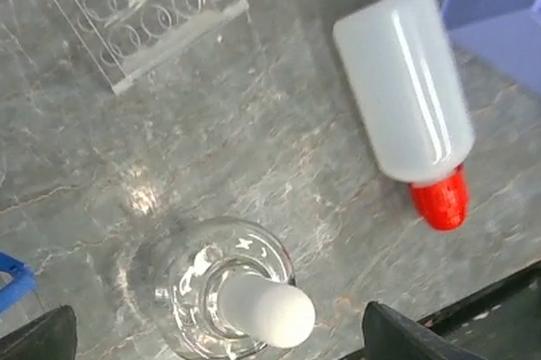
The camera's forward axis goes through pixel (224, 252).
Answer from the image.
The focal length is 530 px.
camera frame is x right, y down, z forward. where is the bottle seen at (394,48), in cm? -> (9.4, -11.3, 29.0)
